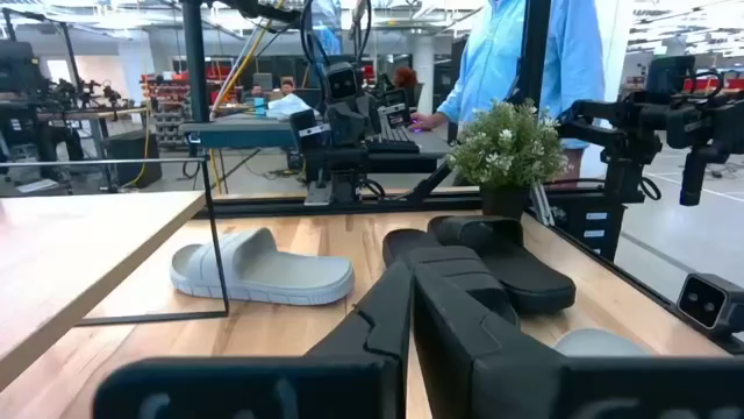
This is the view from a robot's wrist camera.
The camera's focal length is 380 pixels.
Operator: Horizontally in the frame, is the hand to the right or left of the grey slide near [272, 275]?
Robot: Right.
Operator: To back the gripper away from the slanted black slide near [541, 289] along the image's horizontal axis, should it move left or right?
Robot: Left.
